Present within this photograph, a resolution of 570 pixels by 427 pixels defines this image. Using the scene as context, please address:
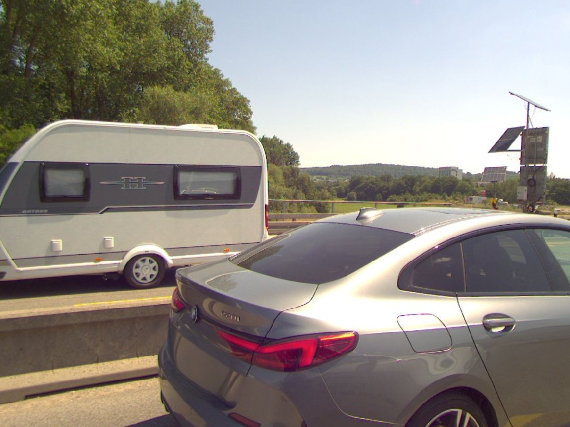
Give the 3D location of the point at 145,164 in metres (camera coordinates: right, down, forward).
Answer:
(-2.17, -0.73, 7.57)

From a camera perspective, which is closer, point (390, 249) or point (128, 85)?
point (390, 249)

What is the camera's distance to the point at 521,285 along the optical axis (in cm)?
291

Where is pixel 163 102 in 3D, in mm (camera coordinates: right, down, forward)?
(-10135, -8926, 40203)

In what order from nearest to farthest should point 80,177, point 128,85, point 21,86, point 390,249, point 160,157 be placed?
point 390,249 → point 80,177 → point 160,157 → point 21,86 → point 128,85

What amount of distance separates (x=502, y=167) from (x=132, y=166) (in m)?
22.6

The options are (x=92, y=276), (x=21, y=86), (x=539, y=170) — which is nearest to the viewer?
(x=92, y=276)

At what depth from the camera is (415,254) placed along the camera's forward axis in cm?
236

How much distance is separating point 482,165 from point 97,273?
73.9 ft

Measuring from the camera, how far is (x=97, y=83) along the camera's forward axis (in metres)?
49.4

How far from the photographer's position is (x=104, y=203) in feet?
24.0

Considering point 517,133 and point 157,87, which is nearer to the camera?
point 517,133

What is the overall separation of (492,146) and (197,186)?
61.1ft

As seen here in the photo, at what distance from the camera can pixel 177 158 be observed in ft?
25.7

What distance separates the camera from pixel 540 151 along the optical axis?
22.1 metres

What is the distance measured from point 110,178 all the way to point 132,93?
47779 mm

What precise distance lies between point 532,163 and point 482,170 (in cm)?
322

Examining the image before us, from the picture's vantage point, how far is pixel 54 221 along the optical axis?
702cm

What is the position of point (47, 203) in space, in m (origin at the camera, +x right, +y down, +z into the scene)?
(-3.37, -0.14, 6.93)

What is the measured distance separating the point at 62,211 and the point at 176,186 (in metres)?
1.71

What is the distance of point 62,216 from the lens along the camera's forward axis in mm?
7068

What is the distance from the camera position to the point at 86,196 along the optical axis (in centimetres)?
725

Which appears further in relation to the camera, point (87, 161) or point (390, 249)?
point (87, 161)
